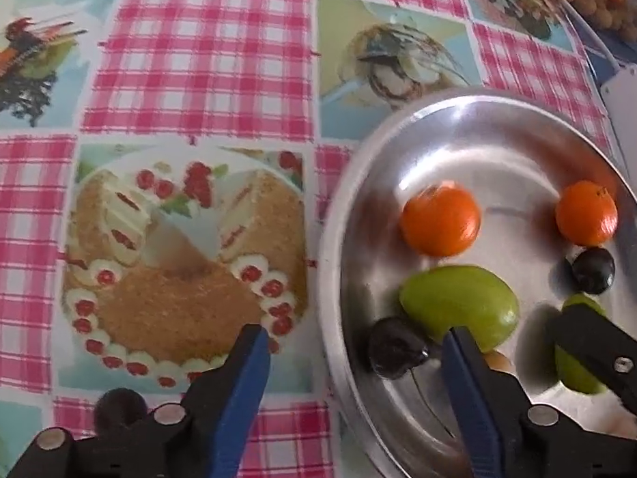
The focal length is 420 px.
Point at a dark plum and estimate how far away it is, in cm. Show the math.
Location: (396, 347)
Edge pixels: (377, 320), (409, 371)
Apparent span = √((409 - 377)² + (371 - 320)²) = 60 px
Physical span ≈ 2.6 cm
Distance from the camera = focal length × physical span / apparent span = 420 × 2.6 / 60 = 18.2 cm
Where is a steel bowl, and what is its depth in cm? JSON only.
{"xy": [345, 221], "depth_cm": 16.9}
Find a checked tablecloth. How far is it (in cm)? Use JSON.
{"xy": [208, 30], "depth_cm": 22.1}
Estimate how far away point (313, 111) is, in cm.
22.2
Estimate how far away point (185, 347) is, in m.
0.164
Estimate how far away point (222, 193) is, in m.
0.192
